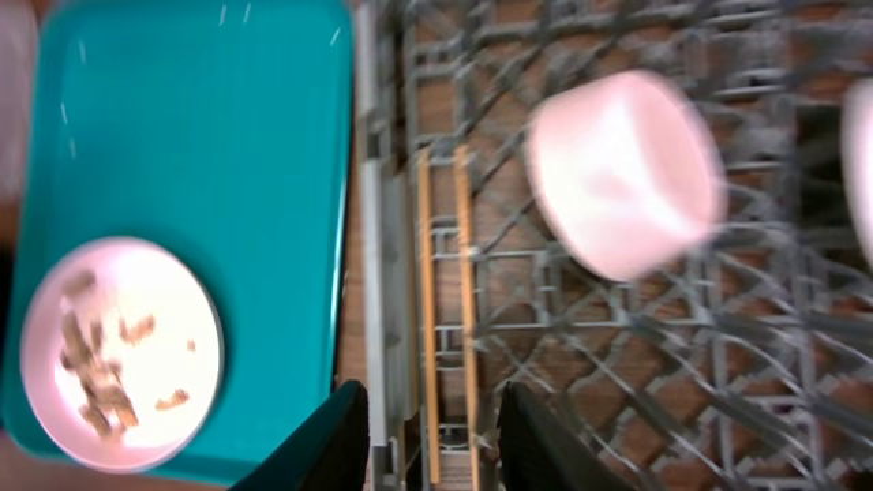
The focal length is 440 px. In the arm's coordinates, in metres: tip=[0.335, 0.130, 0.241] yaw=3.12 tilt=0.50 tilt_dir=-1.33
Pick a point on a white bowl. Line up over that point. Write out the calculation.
White bowl: at (625, 172)
Going straight down, the gripper lands at: (480, 310)
Offset right in the image ≈ 0.072 m
Offset up in the image ≈ 0.075 m
Image right, in the arm's axes = (cos(yaw), sin(yaw)) = (cos(3.12), sin(3.12)) = (-1.000, 0.022)
Image up, in the arm's axes = (-sin(yaw), cos(yaw)) = (-0.022, -1.000)
Move = offset right × image right + offset up × image up = 0.072 × (-1.000, 0.022) + 0.075 × (-0.022, -1.000) = (-0.074, -0.073) m
Goal = tip + move = (0.335, 0.130) + (-0.074, -0.073) = (0.261, 0.057) m
Length of the move = √((-0.074)² + (-0.073)²) = 0.104 m
Already lined up (within 0.02 m)? 0.104 ≥ 0.02, so no
